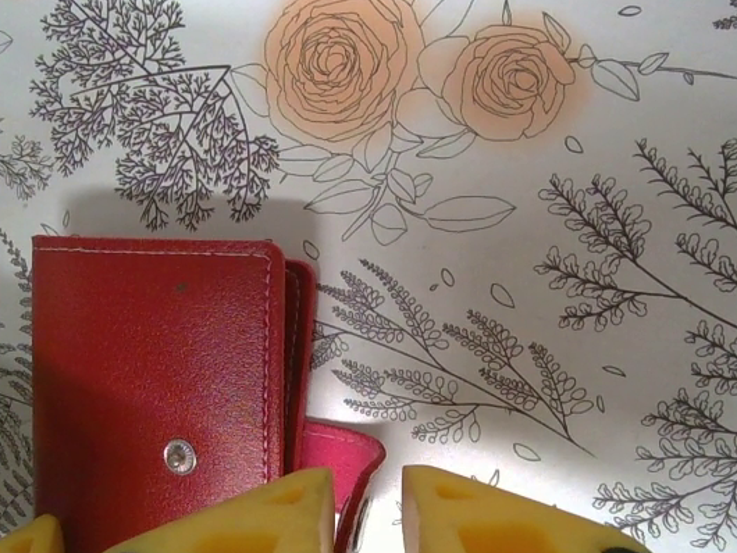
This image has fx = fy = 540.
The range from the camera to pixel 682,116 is 0.115 meters.
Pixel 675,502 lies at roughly 0.118 meters from the camera.
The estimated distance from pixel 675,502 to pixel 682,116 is 0.084 meters.
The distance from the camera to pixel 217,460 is 0.125 meters.
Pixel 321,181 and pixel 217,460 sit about 0.071 meters from each other.
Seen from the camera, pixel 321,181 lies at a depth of 0.135 meters.
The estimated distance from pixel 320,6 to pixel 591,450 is 0.123 meters.
